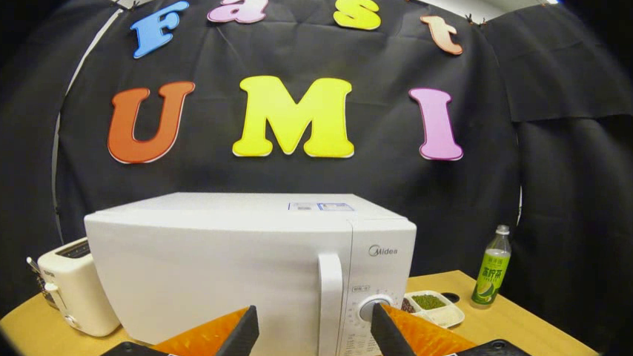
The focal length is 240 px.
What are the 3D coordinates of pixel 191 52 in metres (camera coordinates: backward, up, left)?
(-0.616, 0.503, 0.416)

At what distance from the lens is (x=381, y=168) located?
2.178 ft

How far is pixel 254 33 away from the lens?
2.150 ft

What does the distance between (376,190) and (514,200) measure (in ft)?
2.03

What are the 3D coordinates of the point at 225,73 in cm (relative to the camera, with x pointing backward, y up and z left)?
(-63.5, 37.6, 27.7)

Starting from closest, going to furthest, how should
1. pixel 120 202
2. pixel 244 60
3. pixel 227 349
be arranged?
1. pixel 227 349
2. pixel 120 202
3. pixel 244 60

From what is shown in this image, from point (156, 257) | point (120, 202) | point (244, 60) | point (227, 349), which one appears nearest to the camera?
point (227, 349)

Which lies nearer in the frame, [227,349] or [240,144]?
[227,349]

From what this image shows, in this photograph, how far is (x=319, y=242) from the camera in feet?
0.70

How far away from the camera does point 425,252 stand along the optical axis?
667mm

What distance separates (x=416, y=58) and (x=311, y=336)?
94.2 cm

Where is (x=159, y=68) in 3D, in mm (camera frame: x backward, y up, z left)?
(-593, 446, 524)

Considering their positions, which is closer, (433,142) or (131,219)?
(131,219)

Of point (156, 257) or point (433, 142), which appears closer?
point (156, 257)

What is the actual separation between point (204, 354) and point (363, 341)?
0.23 m

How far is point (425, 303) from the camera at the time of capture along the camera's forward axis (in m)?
0.38

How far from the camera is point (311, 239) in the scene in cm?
21.3

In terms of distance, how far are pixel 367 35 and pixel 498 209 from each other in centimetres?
87.2

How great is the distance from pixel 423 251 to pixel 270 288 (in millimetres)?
616

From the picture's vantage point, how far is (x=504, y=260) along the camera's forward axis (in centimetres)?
32.0

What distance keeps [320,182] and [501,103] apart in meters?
0.84

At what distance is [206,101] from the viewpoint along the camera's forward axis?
621 millimetres

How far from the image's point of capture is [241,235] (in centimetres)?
20.6
